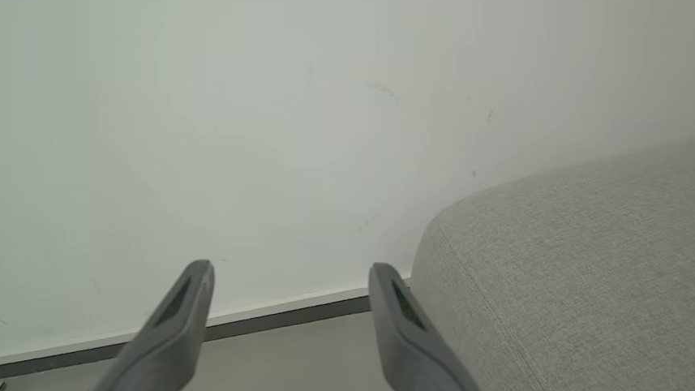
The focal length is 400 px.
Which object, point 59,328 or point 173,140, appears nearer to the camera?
point 173,140

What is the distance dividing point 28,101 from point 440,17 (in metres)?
0.65

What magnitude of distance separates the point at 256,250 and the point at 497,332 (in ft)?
1.70

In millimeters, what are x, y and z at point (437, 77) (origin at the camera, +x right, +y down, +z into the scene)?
(133, -178, 653)

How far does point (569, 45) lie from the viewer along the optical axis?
2.139 feet

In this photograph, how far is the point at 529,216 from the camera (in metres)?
0.39

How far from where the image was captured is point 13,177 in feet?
2.09

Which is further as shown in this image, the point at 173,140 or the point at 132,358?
the point at 173,140

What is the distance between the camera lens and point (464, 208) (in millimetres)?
462

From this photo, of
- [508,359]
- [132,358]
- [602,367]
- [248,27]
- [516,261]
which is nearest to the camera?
[132,358]

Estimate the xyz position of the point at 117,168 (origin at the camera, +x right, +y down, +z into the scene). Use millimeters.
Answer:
(-401, -50, 653)

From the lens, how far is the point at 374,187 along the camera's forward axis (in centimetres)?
71.4

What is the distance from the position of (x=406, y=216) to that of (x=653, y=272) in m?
0.47

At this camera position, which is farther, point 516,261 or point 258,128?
point 258,128

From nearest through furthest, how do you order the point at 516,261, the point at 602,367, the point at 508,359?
1. the point at 602,367
2. the point at 508,359
3. the point at 516,261

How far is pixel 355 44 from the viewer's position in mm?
622

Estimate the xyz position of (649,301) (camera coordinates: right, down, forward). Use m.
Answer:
(0.195, 0.069, 0.270)

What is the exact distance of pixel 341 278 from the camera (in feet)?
2.57

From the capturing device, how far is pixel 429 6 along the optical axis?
0.61 meters

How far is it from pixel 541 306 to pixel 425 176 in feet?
1.40

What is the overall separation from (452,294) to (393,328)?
1.041 feet

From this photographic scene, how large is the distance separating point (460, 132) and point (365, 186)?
17.5cm

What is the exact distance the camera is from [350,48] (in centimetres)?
62.4
